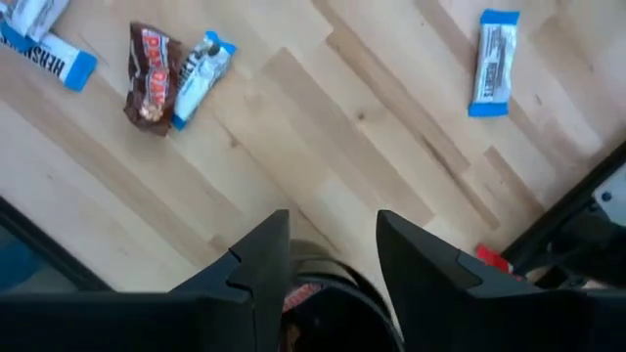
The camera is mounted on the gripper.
Query: Considering only the image, should the brown candy bar at pixel 155,58 be slid left or right to align with the gripper?
Result: right
Query: I need the black bucket at pixel 337,319 at the brown candy bar at pixel 155,58. Do I move it left or right in the picture?
Result: left
